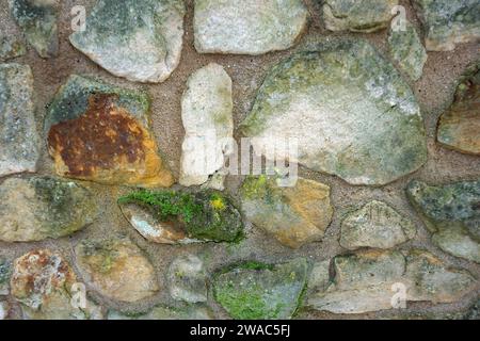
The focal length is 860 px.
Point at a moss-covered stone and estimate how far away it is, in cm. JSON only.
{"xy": [261, 290], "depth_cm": 195.2}
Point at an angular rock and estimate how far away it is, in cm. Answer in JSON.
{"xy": [340, 113], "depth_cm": 182.9}
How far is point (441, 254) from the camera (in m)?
1.93
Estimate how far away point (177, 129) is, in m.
1.88
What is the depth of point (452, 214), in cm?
187.1
